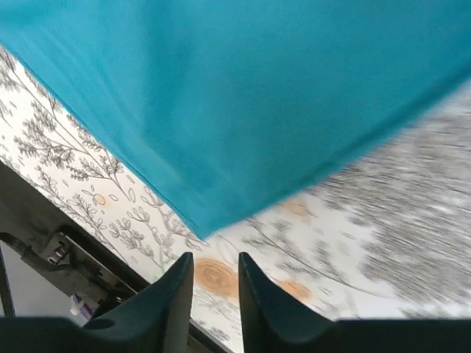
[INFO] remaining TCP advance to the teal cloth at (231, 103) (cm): 5.7
